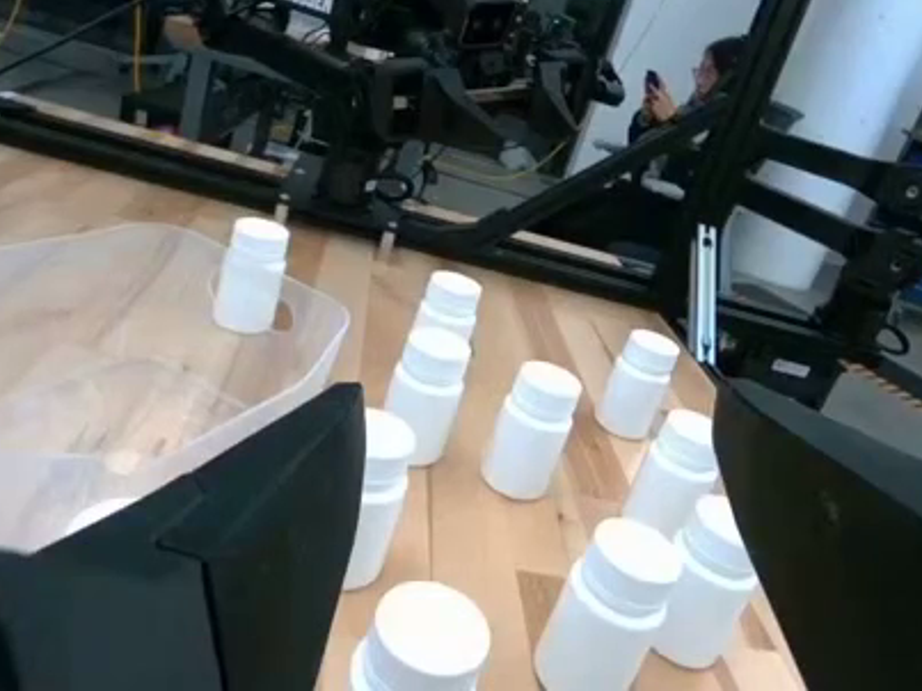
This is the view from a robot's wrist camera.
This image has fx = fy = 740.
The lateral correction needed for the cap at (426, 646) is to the left.
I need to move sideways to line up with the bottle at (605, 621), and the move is 36 mm right.
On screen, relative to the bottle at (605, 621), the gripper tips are higher.
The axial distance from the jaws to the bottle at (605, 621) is 123 mm.
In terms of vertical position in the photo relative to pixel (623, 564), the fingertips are further up.
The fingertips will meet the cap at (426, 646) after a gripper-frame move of 26 mm left, 116 mm down and 69 mm forward.
